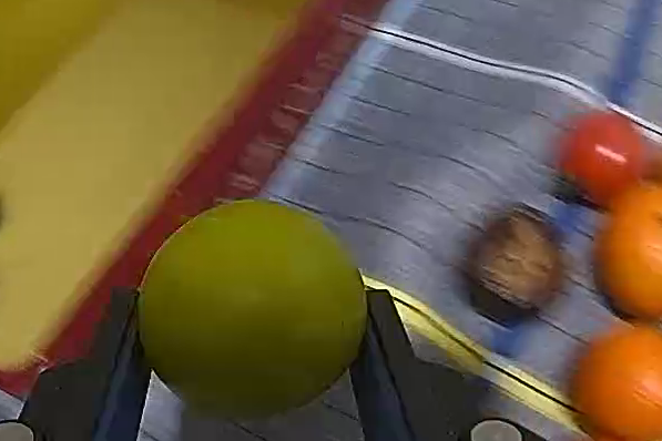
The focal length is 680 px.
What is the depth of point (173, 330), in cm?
9.8
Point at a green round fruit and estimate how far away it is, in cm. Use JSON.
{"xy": [254, 309], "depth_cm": 9.6}
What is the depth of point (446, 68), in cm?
25.5
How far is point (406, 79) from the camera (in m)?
0.26
